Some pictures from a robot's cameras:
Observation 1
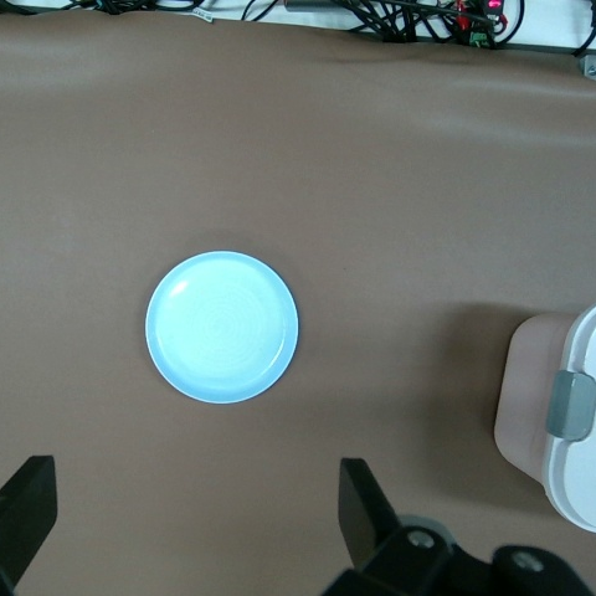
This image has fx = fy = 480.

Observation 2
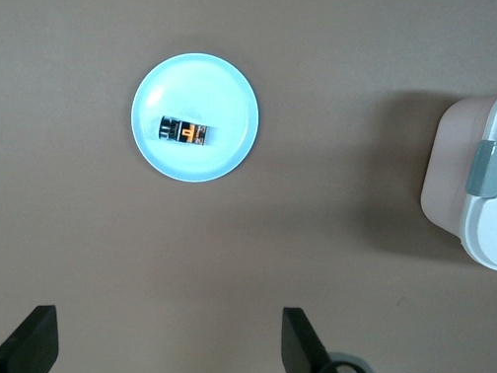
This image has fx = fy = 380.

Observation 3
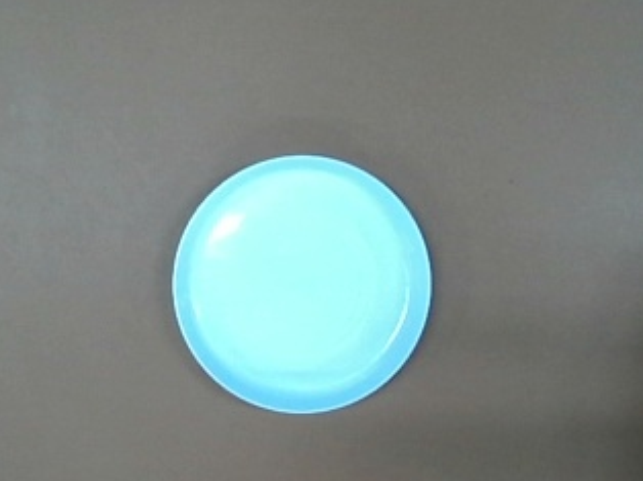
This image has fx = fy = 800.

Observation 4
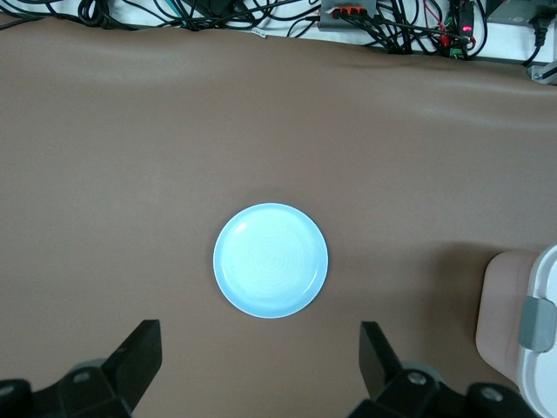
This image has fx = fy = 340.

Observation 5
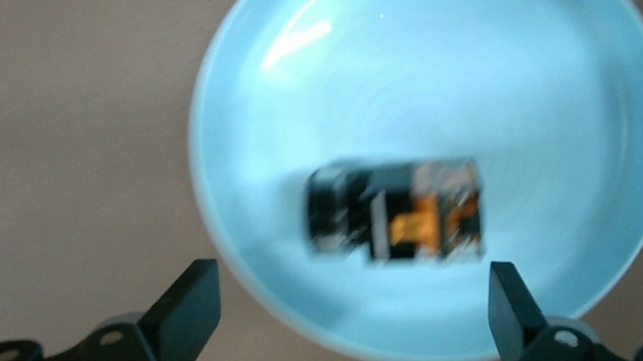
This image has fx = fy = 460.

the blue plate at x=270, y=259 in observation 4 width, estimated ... 18.7cm
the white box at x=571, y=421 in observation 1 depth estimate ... 45.6cm
